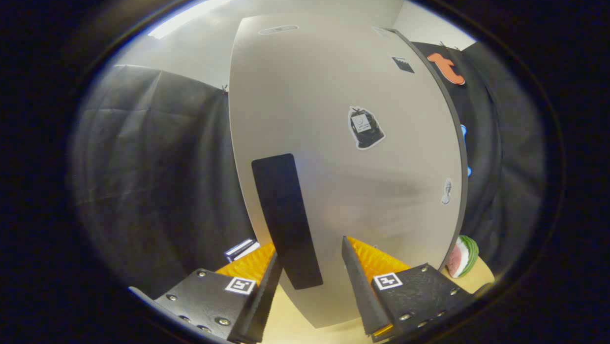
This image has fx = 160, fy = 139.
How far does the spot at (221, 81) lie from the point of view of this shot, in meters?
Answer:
0.959
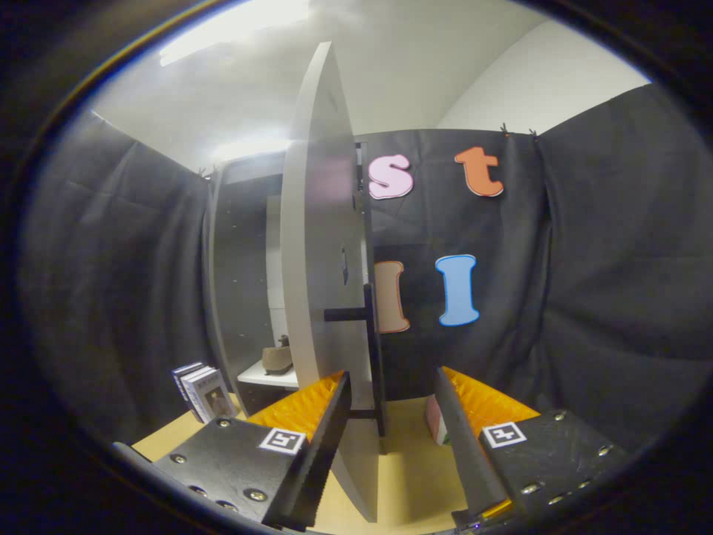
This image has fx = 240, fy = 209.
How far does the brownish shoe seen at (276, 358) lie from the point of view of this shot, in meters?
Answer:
0.530
